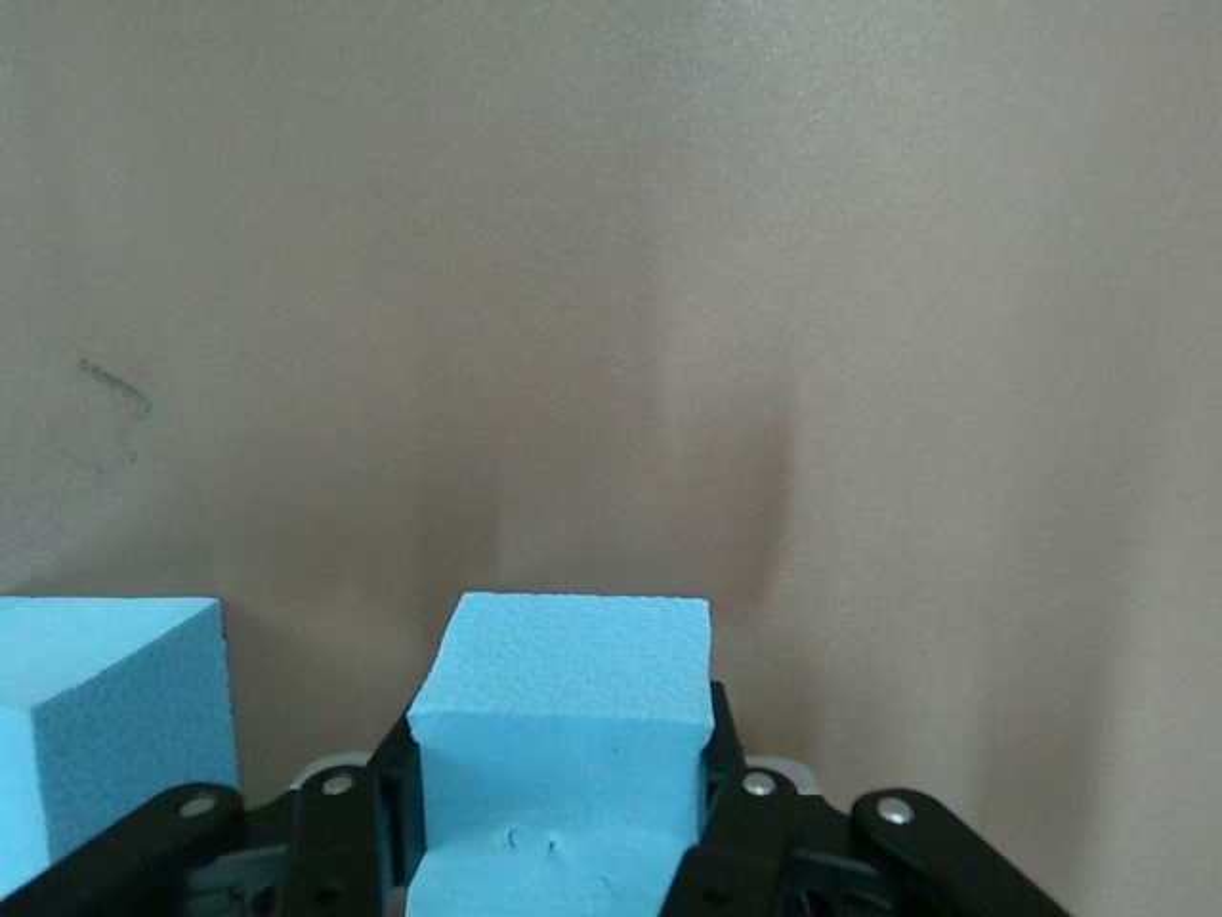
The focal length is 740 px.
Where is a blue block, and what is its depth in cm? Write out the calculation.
Location: (562, 711)
Endpoints: (422, 755), (699, 755)
Size in pixels = 699 - 422 = 277 px
True size ≈ 4.7 cm
Distance = focal length × true size / size in pixels = 740 × 4.7 / 277 = 12.6 cm
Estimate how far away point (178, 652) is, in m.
0.171
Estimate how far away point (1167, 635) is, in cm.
18.1
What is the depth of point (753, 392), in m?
0.176
